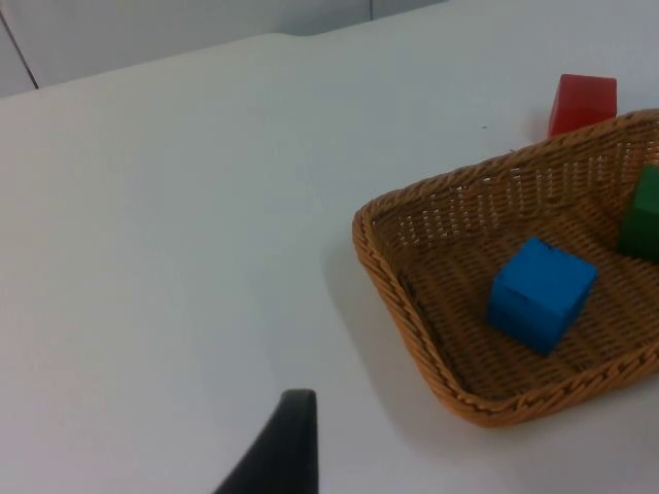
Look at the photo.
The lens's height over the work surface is 395 millimetres.
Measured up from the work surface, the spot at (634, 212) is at 56 millimetres.
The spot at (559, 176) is 42 millimetres above the work surface.
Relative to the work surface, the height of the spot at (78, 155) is 0 millimetres.
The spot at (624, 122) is 68 millimetres above the work surface.
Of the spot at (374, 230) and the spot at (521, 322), the spot at (374, 230) is higher.
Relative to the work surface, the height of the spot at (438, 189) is 62 millimetres.
